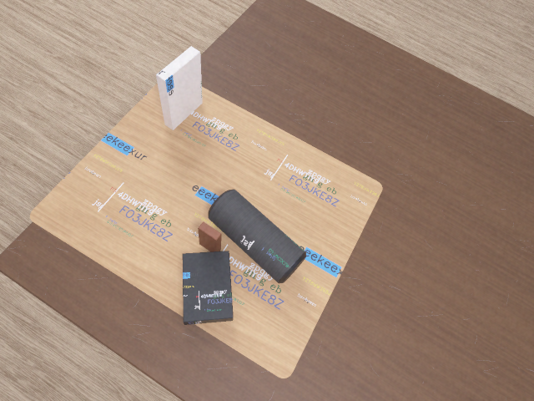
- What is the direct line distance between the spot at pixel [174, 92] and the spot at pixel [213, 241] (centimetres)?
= 22
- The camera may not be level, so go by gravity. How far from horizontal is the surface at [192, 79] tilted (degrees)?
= 90
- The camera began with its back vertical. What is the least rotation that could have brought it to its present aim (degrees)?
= 63
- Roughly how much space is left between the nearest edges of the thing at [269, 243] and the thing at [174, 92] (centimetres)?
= 15
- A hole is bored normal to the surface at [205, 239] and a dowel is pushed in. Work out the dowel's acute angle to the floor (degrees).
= 0
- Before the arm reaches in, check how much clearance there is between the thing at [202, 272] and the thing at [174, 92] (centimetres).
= 21
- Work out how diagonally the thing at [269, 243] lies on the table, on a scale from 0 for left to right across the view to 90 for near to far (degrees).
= 42
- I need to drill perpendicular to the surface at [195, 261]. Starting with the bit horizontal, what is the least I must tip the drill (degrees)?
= 90
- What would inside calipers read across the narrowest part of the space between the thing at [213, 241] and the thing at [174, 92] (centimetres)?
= 18
